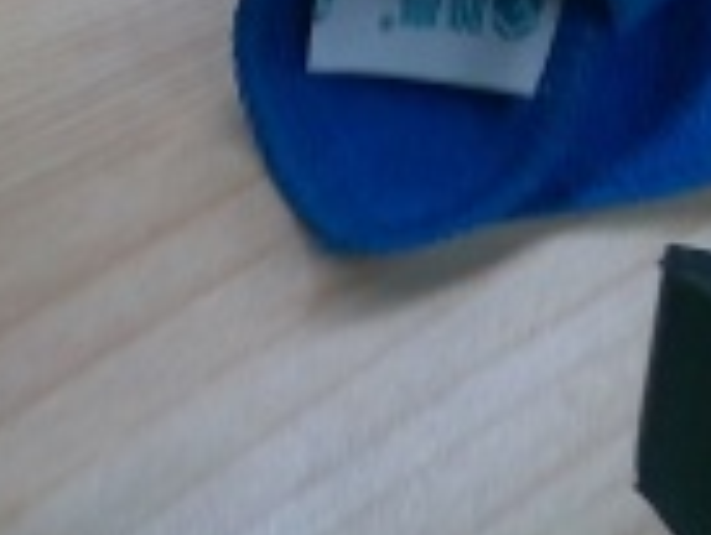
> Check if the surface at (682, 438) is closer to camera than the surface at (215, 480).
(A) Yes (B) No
A
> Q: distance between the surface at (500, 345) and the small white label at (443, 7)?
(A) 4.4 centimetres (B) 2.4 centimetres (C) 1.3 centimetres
A
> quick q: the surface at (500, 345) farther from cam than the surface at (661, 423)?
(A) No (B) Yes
B
